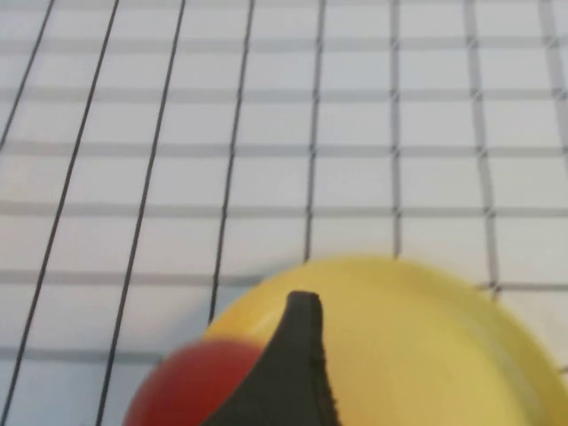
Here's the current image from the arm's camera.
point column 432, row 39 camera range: 14.3in
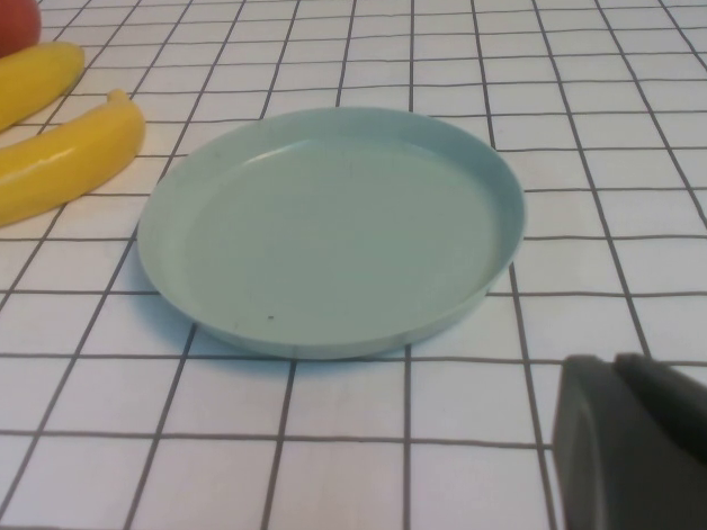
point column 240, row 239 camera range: 14.6in
